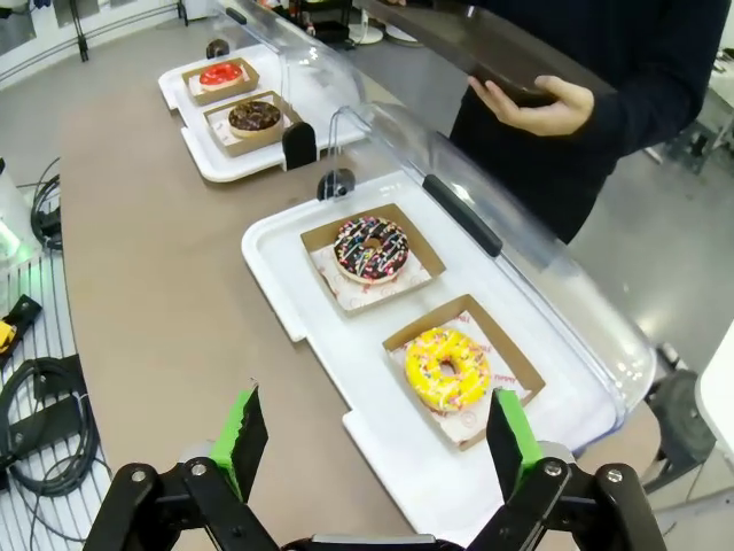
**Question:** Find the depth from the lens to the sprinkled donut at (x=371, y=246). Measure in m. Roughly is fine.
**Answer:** Approximately 0.52 meters.

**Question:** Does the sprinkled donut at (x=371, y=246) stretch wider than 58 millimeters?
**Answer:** yes

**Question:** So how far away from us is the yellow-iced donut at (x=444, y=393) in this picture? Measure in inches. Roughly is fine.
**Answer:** 16 inches.

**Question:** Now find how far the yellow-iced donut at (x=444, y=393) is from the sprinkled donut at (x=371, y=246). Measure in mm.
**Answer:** They're about 206 millimeters apart.

